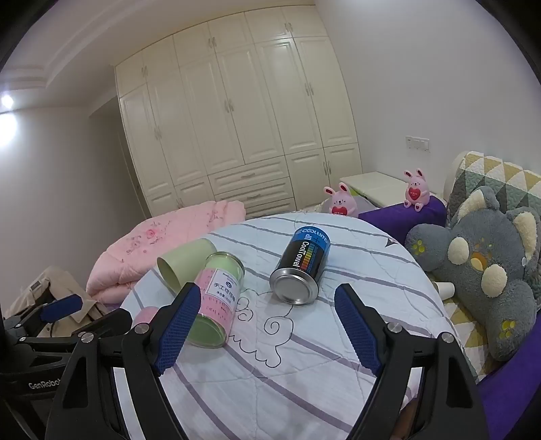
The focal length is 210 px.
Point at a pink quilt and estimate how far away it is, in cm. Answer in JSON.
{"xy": [130, 257], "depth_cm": 91.3}
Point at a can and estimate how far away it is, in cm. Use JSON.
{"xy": [293, 280], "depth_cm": 24.2}
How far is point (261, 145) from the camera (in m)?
1.891
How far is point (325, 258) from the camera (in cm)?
28.4
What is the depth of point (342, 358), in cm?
17.1
